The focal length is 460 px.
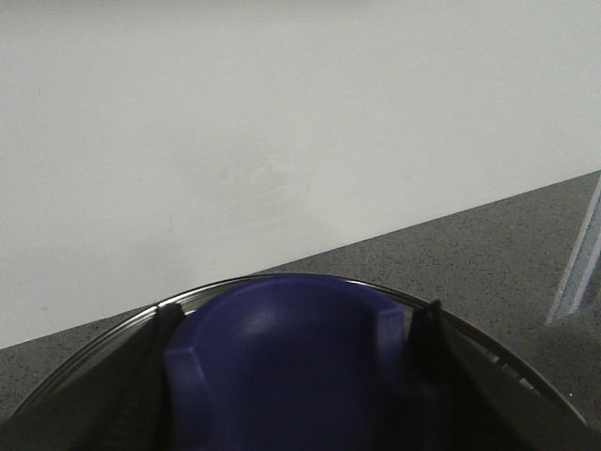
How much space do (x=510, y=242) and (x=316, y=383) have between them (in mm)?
426

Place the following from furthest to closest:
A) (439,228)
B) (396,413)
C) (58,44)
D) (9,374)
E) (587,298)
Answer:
1. (439,228)
2. (587,298)
3. (9,374)
4. (58,44)
5. (396,413)

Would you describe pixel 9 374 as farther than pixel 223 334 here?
Yes

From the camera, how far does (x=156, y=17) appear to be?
0.303m

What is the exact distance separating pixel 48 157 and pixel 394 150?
11.48 inches

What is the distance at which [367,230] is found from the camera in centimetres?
47.3

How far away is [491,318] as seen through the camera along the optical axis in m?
0.386

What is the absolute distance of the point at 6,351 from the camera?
340 millimetres

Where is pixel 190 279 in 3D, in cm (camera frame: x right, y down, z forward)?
(-9.6, 6.3, 40.1)

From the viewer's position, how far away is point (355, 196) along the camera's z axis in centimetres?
44.6

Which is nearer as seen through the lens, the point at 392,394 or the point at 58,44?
the point at 392,394

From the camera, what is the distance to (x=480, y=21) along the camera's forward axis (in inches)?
16.76

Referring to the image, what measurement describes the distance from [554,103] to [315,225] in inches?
12.16

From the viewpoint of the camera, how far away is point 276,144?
381 millimetres

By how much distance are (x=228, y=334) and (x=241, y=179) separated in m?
0.286

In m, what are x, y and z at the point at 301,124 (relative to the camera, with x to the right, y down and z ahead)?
(0.001, -0.069, 0.385)

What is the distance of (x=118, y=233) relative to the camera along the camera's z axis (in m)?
0.351

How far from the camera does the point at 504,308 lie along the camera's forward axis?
15.64 inches

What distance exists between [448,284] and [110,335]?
307 millimetres

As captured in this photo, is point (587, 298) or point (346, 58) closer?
point (346, 58)

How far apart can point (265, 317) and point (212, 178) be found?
272 mm

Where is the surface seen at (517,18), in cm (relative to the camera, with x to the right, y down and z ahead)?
(20.6, -17.9, 44.4)

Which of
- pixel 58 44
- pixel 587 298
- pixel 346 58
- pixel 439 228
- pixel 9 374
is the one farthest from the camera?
pixel 439 228
